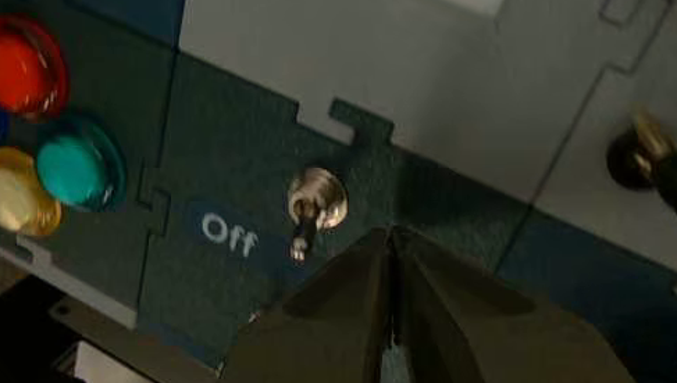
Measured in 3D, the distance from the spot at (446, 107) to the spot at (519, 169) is 2.2 centimetres.
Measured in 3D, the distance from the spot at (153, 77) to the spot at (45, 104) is 3.9 centimetres.
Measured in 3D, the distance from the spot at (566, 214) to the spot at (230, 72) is 9.0 centimetres.
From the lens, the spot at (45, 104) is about 17.6 centimetres away.
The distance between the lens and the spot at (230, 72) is 15.3 centimetres.
